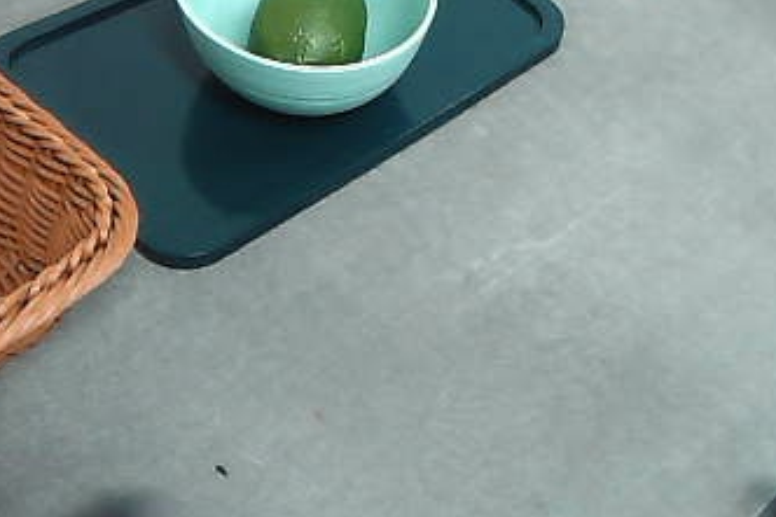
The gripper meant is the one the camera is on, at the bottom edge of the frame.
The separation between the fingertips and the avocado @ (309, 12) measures forty-one centimetres.
